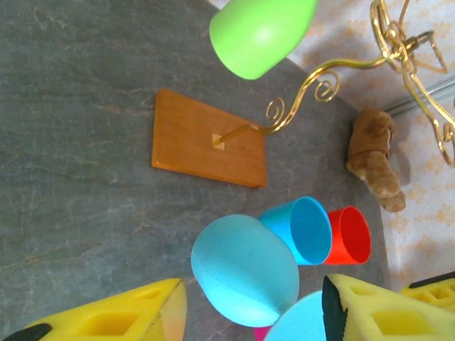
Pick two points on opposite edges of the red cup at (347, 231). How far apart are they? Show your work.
Real size ≈ 8.1 cm
Edge pixels: (347, 207), (347, 263)
Size in the image = 263 - 207 = 56 px
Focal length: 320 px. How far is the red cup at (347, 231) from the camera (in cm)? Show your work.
Depth = focal length × real size / size in the image = 320 × 8.1 / 56 = 46.3 cm
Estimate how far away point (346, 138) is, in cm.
87.4
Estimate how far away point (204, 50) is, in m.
0.578
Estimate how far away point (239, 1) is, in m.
0.309
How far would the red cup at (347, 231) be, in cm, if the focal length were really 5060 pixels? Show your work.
Depth = focal length × real size / size in the image = 5060 × 8.1 / 56 = 731.9 cm
